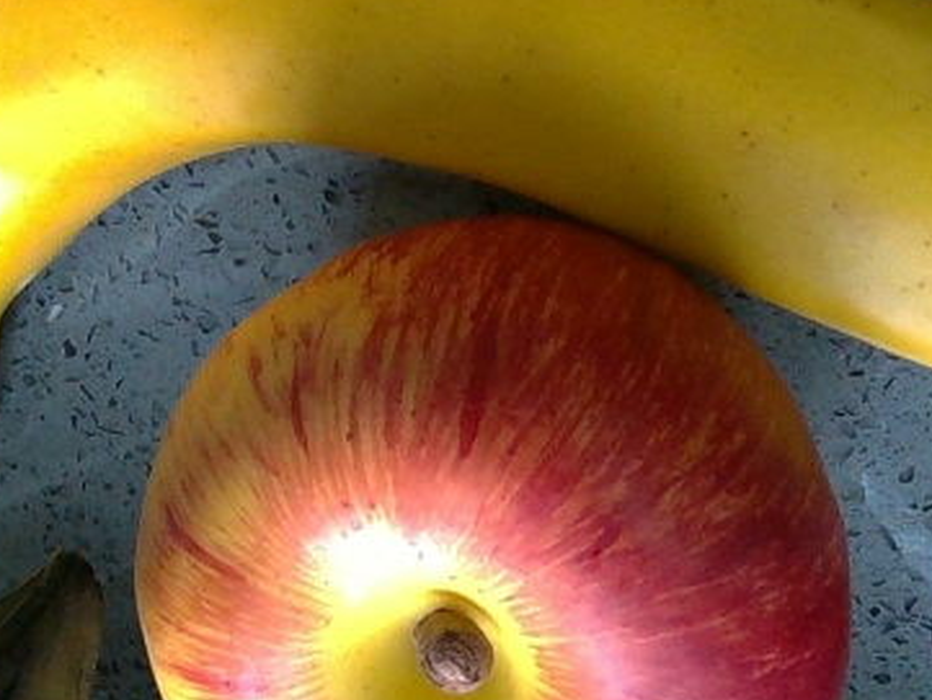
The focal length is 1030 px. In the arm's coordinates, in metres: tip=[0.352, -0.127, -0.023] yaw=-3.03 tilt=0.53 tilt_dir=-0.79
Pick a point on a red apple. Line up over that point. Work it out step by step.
Red apple: at (494, 585)
Where the gripper would land: (505, 591)
Error right in the image: about 0.002 m
Error up in the image: about 0.005 m
Image right, in the arm's axes = (cos(yaw), sin(yaw)) = (cos(-3.03), sin(-3.03)) = (-0.994, -0.111)
Image up, in the arm's axes = (-sin(yaw), cos(yaw)) = (0.111, -0.994)
Move = error right * image right + error up * image up = 0.002 * (-0.994, -0.111) + 0.005 * (0.111, -0.994) = (-0.001, -0.005) m
Goal = tip + move = (0.352, -0.127) + (-0.001, -0.005) = (0.351, -0.132) m
Length of the move = sqrt((-0.001)^2 + (-0.005)^2) = 0.005 m
Lined up to begin with (within 0.02 m)? 0.005 < 0.02, so yes
